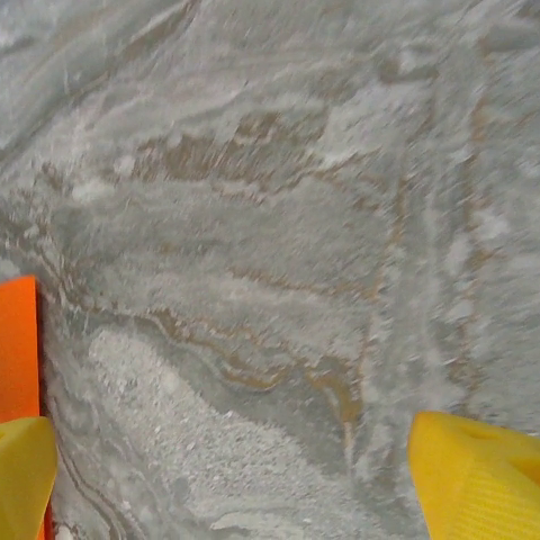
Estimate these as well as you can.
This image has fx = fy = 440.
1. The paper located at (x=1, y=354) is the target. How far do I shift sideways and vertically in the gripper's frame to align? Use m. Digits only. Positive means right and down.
(-0.159, 0.112)
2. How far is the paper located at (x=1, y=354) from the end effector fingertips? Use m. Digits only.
0.267
